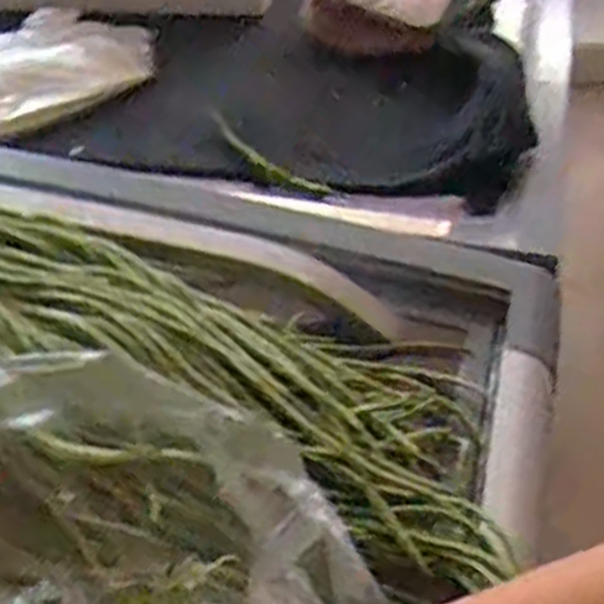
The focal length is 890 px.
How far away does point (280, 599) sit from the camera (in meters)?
0.51

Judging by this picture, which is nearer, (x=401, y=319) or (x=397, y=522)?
(x=397, y=522)

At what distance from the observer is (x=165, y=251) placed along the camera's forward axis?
2.333ft

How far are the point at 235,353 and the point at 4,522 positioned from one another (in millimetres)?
184

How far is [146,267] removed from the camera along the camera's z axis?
0.69 m

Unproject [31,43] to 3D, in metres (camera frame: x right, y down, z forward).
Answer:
(-0.324, -0.310, 1.060)

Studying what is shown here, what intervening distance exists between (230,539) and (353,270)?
0.976ft

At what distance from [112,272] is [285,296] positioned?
0.465 feet

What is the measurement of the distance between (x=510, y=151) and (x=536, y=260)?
0.20m

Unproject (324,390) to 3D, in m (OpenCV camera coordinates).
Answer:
(0.016, 0.062, 0.636)

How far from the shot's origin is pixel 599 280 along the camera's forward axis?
6.885 ft

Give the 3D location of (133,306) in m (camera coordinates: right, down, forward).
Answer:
(-0.119, 0.003, 0.630)

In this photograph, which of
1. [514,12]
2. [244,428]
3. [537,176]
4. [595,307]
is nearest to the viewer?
[244,428]

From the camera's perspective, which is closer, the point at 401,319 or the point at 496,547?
the point at 496,547

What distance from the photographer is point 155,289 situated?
662mm

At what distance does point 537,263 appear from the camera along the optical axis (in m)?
0.79

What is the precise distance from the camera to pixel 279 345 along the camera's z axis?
2.135 feet

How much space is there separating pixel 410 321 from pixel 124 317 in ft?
0.82

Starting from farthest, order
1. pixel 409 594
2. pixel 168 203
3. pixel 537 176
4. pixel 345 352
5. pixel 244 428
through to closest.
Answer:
pixel 537 176 > pixel 168 203 > pixel 345 352 > pixel 409 594 > pixel 244 428

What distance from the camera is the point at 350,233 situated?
79.0 cm

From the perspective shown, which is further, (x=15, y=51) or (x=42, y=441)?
(x=15, y=51)

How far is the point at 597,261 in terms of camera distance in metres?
2.08

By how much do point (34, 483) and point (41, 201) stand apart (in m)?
0.28
